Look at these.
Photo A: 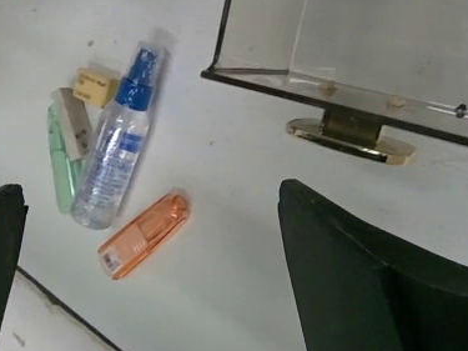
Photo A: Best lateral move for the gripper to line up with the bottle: left.
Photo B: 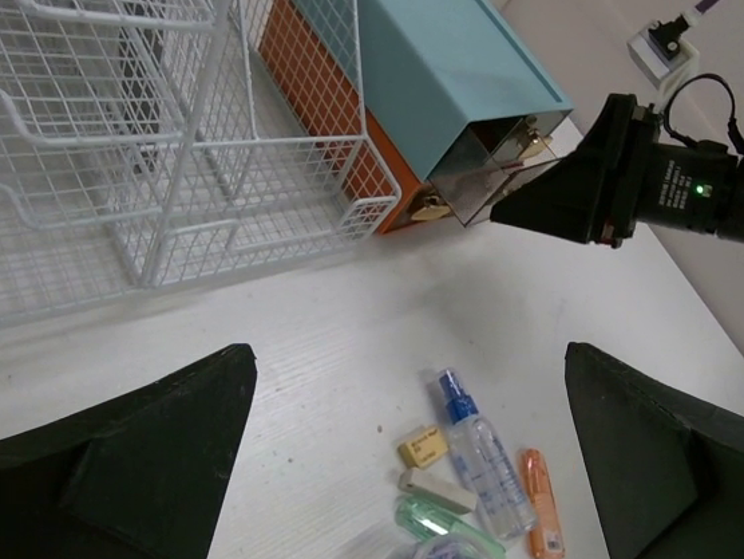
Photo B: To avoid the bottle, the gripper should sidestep left.
